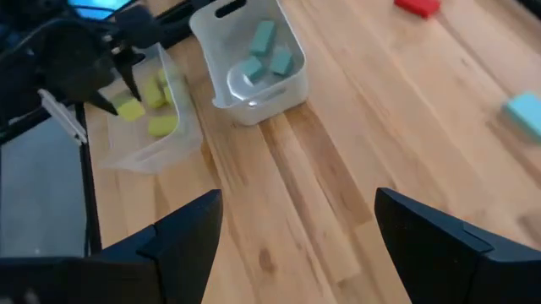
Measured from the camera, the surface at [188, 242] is 0.07 meters away.
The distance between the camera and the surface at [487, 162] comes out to 0.33 meters.
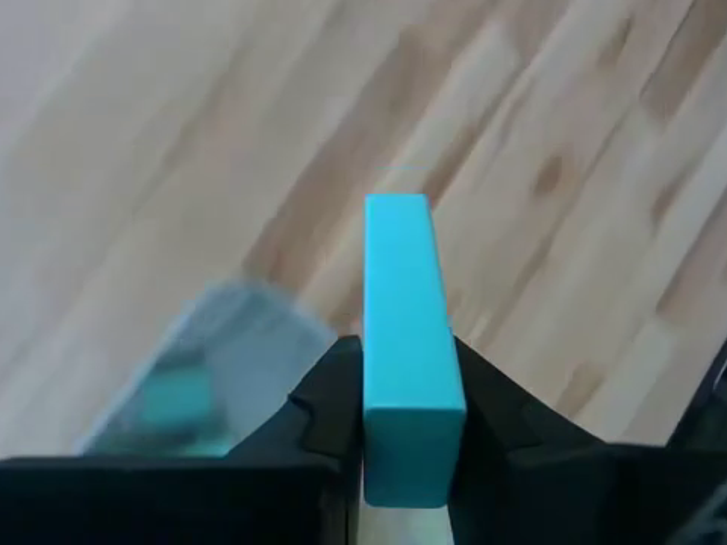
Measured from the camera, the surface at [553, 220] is 0.38 meters away.
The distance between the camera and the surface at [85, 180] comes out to 0.27 meters.
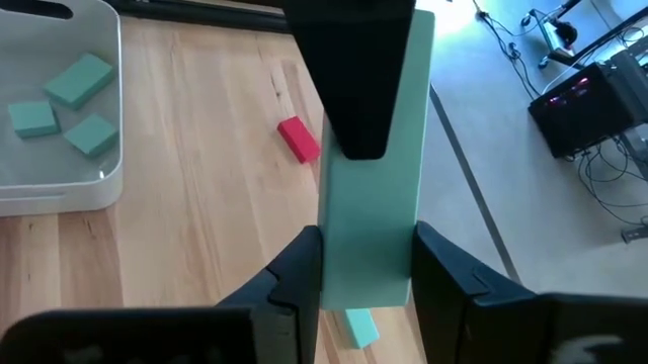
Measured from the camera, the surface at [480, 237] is 1.76 meters away.
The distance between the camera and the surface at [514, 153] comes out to 2.20 meters.
